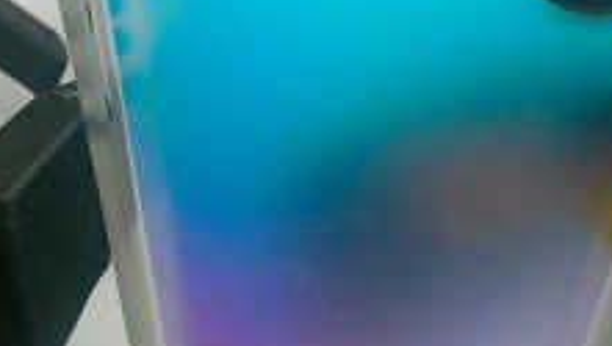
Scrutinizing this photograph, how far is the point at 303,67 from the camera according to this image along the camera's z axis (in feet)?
0.228

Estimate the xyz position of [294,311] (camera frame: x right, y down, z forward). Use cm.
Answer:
(-0.2, 2.0, 8.8)

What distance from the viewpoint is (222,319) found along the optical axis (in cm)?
8.9

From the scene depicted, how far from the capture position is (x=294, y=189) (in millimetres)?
78

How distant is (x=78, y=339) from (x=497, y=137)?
207 mm

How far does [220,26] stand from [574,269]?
5.7cm

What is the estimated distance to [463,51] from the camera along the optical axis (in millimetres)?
66

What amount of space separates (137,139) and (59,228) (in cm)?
1.5

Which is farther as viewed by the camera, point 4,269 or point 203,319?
point 203,319

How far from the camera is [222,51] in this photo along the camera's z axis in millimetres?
70

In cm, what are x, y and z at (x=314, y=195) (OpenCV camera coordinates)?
(0.1, 0.3, 7.8)

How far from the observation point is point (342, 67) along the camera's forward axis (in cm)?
6.9

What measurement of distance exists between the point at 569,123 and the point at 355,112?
25 millimetres

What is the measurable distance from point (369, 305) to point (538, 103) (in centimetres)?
3.7

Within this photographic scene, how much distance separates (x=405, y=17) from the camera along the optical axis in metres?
0.065

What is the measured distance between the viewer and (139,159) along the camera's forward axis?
77 mm

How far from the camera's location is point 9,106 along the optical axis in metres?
0.303

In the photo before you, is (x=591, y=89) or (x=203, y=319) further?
(x=203, y=319)

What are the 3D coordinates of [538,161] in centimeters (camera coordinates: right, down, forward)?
(2.9, -0.1, 7.4)

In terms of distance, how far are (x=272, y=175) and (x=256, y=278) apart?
0.055ft
